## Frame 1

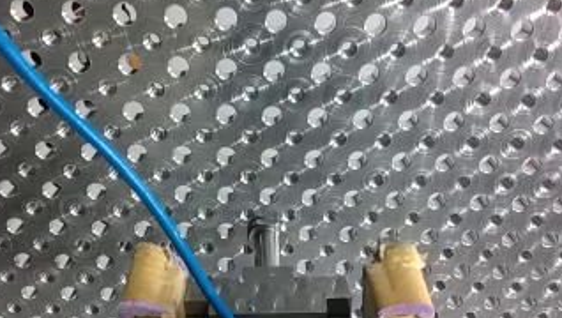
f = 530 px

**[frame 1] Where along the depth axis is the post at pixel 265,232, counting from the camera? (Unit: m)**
0.247 m

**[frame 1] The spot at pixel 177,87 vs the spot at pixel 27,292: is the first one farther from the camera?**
no

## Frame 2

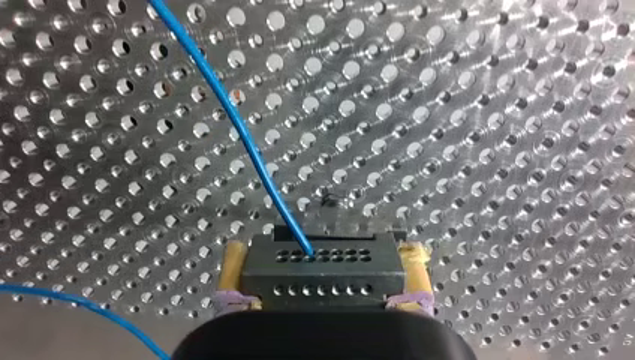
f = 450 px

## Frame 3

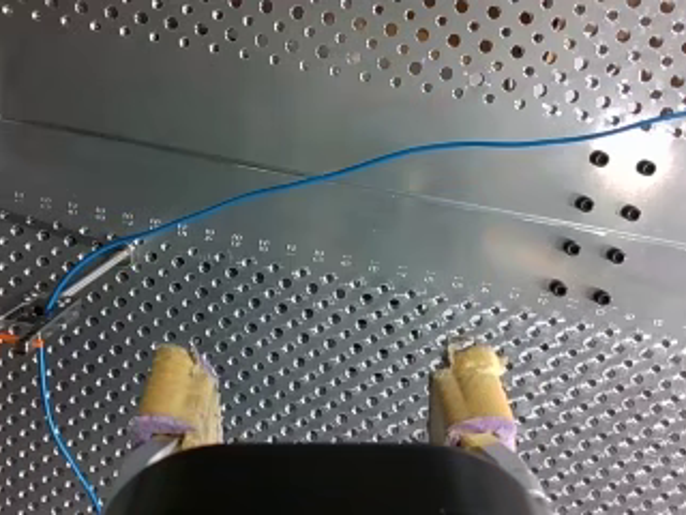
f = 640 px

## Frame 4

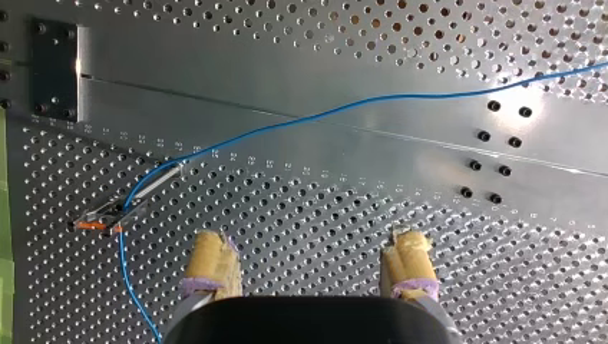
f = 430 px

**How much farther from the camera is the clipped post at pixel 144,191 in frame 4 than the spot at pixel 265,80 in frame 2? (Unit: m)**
0.156 m

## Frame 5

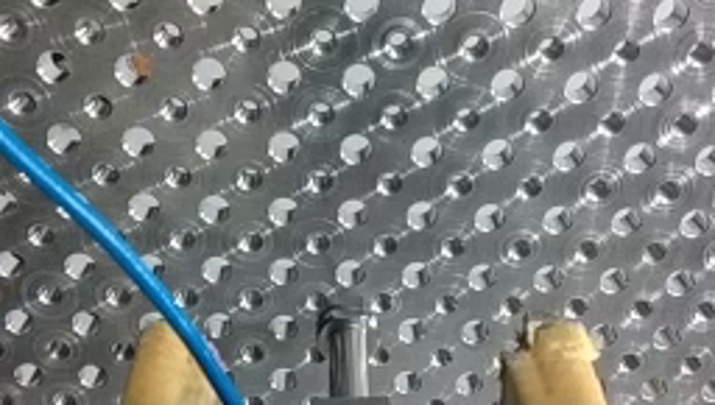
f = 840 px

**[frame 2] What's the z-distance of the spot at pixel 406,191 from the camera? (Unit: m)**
0.261 m

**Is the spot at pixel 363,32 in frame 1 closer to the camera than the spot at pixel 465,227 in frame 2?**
yes

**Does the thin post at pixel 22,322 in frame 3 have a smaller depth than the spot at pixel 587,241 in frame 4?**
yes

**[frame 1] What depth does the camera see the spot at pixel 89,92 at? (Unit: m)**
0.224 m

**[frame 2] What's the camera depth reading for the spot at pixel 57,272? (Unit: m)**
0.295 m

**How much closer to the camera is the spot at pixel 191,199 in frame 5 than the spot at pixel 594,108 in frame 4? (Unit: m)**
0.171 m

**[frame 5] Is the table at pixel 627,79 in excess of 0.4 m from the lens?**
no

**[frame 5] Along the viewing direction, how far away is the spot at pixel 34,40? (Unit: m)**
0.218 m

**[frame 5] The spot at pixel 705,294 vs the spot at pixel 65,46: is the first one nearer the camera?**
no

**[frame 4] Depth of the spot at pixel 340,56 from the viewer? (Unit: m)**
0.417 m

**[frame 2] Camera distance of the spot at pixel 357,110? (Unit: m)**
0.242 m

